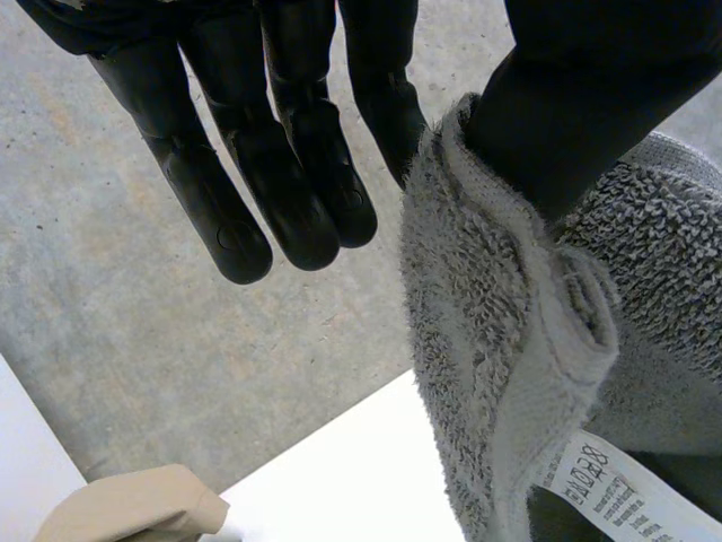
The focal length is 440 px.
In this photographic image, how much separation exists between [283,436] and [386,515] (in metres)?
0.323

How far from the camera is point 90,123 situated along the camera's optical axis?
636 millimetres

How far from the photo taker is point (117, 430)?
2.099 ft

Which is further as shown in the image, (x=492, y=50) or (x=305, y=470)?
(x=492, y=50)

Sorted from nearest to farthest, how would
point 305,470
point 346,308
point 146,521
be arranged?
point 146,521 < point 305,470 < point 346,308

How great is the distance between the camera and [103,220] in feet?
2.094

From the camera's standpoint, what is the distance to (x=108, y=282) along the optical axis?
2.096ft

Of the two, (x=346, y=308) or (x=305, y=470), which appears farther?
(x=346, y=308)

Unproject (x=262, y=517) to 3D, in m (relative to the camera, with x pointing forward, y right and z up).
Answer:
(0.525, -0.119, -0.290)

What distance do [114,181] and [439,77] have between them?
0.556 meters

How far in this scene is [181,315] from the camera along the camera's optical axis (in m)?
0.662

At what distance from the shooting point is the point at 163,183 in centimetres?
65.9

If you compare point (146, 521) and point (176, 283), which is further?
point (176, 283)

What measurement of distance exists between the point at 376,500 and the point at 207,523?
166 millimetres

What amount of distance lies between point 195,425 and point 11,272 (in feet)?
1.095

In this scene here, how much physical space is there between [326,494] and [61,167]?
22.55 inches

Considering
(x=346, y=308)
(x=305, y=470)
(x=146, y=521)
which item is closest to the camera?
(x=146, y=521)

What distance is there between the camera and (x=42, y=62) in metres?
0.622

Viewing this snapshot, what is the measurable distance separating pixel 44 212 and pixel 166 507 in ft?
1.495

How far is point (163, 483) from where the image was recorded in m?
0.453

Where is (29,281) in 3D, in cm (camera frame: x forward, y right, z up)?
(61.4, -46.5, -1.0)

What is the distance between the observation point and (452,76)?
0.781 meters

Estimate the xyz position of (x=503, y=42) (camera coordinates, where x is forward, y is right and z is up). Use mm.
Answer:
(807, 260, 427)
